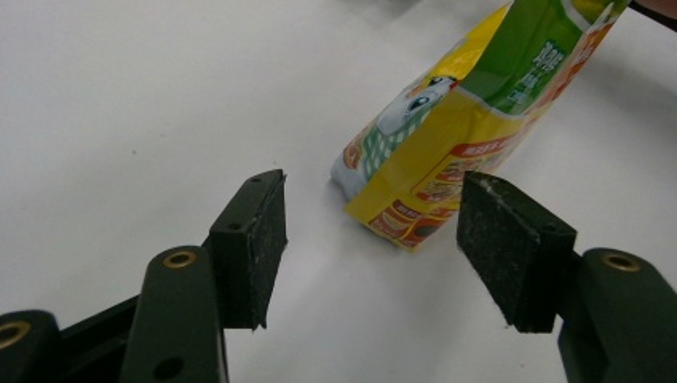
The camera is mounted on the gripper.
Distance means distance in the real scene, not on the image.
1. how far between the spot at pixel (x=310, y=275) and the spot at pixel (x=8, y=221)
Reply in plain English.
Just about 14.4 cm.
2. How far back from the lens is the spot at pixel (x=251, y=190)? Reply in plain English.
9.3 cm.
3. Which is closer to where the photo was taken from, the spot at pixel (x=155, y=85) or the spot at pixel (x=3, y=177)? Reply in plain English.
I'd say the spot at pixel (x=3, y=177).
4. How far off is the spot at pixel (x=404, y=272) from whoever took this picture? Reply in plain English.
Around 19.2 cm.
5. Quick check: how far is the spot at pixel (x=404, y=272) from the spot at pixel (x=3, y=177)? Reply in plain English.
21.0 cm
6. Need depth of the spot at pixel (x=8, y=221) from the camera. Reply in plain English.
It's about 16.1 cm away.
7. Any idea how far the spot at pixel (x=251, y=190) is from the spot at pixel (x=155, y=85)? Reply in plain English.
They're about 17.1 cm apart.
